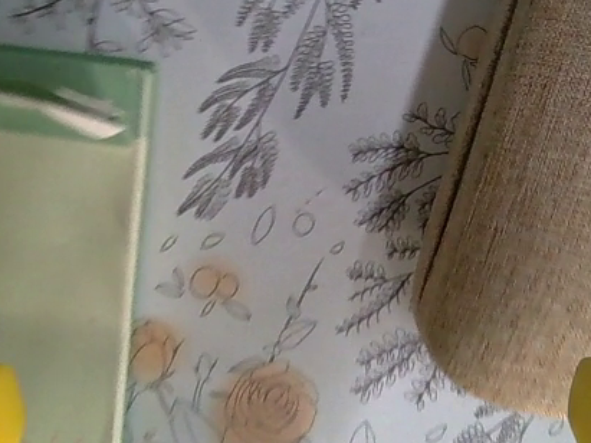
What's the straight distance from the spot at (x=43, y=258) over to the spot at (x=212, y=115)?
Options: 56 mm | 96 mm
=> 56 mm
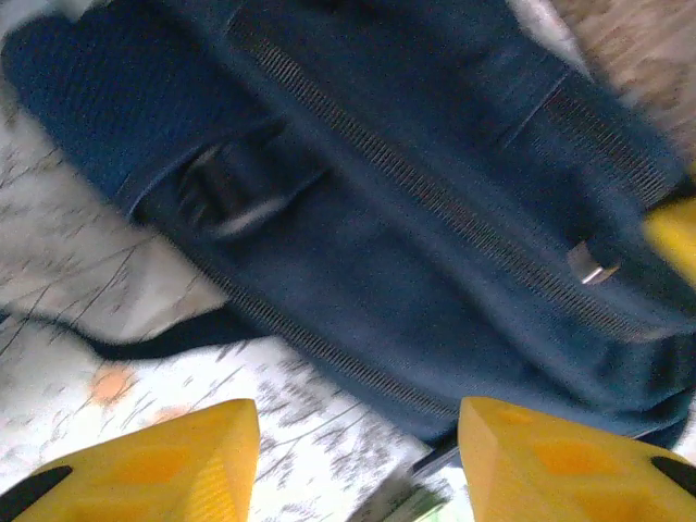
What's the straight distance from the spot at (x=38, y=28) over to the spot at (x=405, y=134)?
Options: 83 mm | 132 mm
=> 132 mm
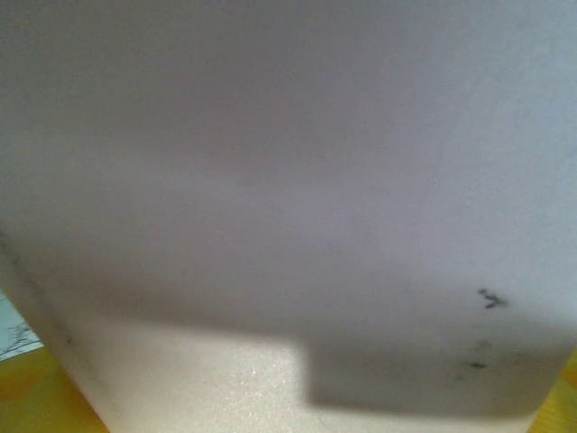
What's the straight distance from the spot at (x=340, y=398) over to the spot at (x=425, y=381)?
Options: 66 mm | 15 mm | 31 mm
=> 15 mm
